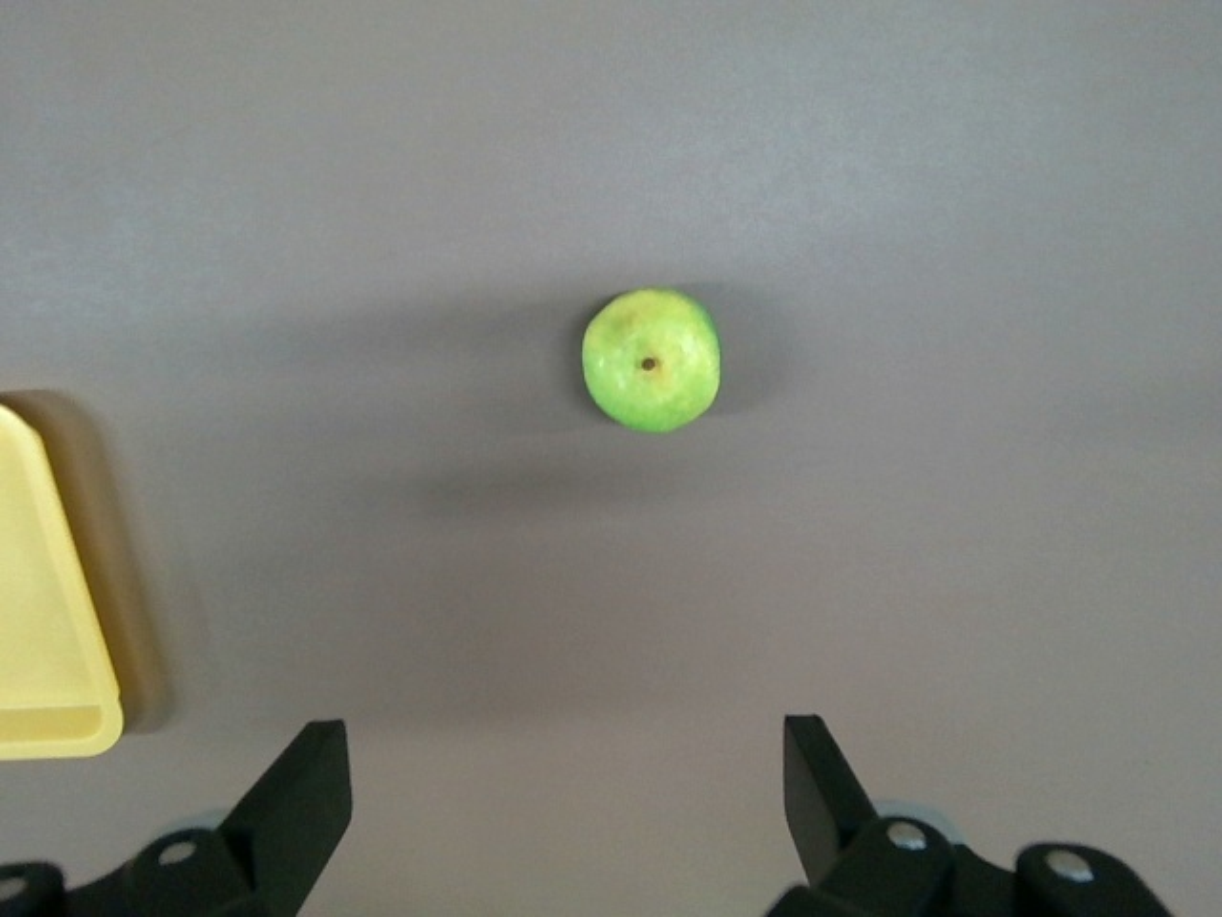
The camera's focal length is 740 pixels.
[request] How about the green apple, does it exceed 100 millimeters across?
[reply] No.
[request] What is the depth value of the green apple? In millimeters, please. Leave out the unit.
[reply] 390
